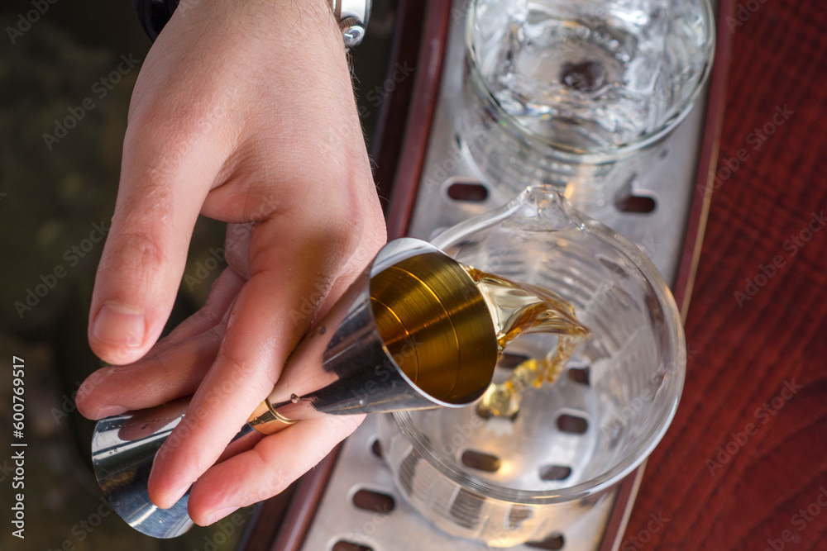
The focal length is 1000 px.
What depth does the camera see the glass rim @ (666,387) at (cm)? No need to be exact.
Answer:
Around 29 centimetres.
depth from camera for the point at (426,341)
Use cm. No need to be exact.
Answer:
The point at (426,341) sits about 27 centimetres away.
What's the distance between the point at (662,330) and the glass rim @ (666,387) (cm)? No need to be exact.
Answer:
Roughly 2 centimetres.
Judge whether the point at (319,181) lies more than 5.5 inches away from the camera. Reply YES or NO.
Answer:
YES.
